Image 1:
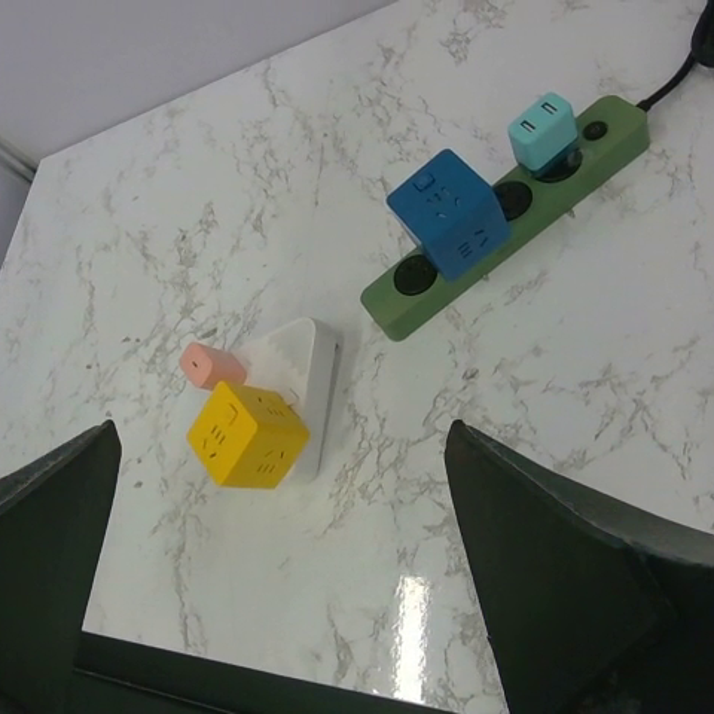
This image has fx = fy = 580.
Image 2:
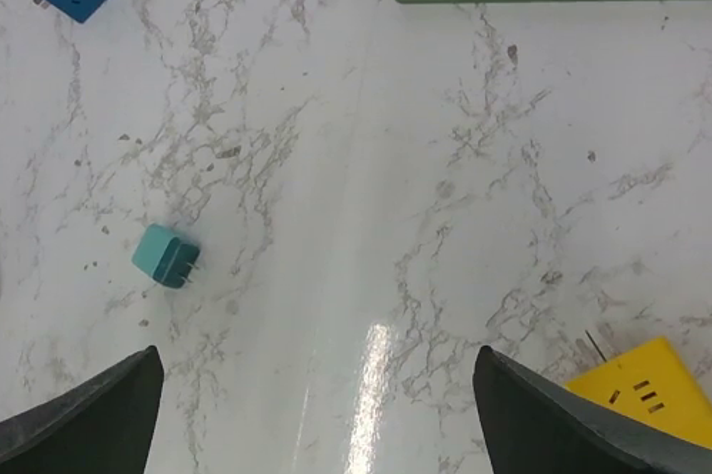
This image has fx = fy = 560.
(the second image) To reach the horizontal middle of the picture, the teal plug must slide right.
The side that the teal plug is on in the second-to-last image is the right.
